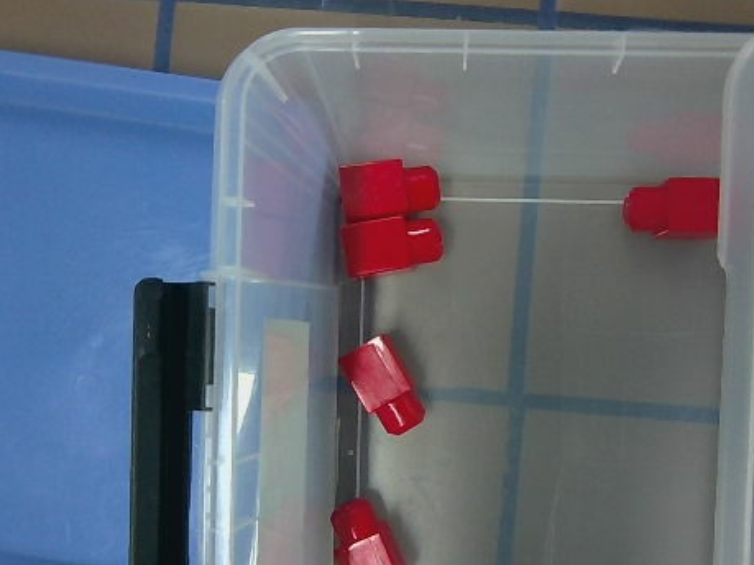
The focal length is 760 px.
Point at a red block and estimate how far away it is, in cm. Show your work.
Position in the image: (367, 554)
Edge pixels: (337, 563), (392, 539)
Span in the image = sqrt((392 - 337)^2 + (563 - 539)^2) = 60 px
Physical span: about 3.5 cm
Depth = focal length * physical span / span in the image = 760 * 3.5 / 60 = 44.3 cm
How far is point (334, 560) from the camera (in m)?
0.469
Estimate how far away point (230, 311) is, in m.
0.307
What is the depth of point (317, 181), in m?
0.415
